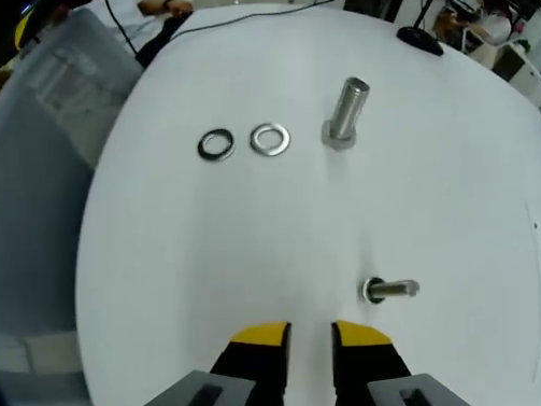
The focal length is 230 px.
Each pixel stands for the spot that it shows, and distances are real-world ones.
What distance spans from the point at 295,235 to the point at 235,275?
5.2cm

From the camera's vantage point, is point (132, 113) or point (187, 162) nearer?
point (187, 162)

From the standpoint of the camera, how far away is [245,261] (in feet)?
0.516

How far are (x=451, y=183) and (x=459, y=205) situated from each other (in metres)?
0.025

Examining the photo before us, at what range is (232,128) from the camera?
203 millimetres

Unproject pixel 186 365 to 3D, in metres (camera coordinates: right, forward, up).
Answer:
(-0.067, 0.128, -0.115)

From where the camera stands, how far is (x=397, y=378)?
0.051 m

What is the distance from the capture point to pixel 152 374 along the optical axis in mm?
123

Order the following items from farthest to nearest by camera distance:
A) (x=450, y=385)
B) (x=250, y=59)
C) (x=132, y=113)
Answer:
(x=250, y=59), (x=132, y=113), (x=450, y=385)

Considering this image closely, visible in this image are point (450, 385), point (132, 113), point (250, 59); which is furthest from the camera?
point (250, 59)

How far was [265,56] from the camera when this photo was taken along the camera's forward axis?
0.251m

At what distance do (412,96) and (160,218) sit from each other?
313 mm

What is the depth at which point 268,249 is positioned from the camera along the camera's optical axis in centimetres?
16.0

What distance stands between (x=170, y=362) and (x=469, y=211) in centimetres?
30.7

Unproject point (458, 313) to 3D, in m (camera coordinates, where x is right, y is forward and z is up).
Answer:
(0.164, 0.132, -0.097)

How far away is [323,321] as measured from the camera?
140mm

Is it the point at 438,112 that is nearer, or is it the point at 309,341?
the point at 309,341

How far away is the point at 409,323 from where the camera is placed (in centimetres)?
13.4

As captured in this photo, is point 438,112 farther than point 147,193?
Yes

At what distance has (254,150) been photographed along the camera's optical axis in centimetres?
19.3

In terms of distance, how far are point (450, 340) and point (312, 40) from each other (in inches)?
15.88

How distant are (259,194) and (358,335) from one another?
0.405 feet

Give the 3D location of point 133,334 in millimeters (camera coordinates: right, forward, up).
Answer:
(-113, 135, -98)
